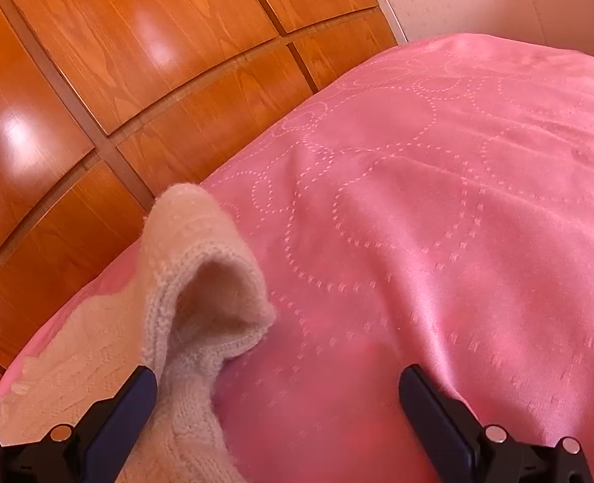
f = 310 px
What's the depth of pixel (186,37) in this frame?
Roughly 39.4 cm from the viewpoint.

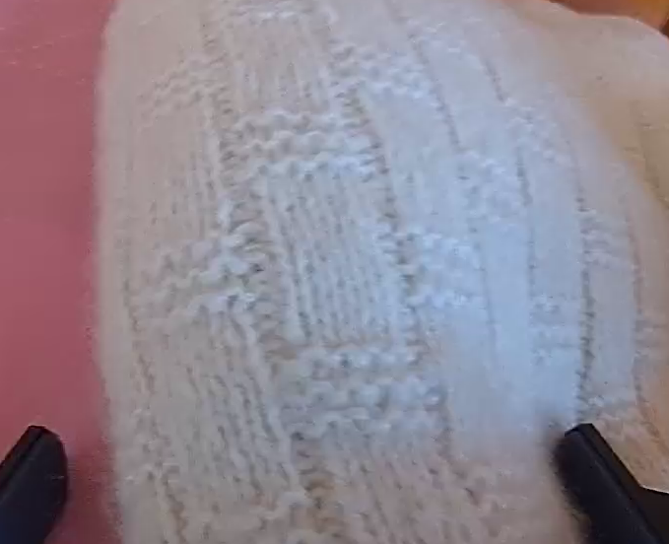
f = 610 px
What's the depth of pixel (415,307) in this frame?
Roughly 10.0 cm from the viewpoint.

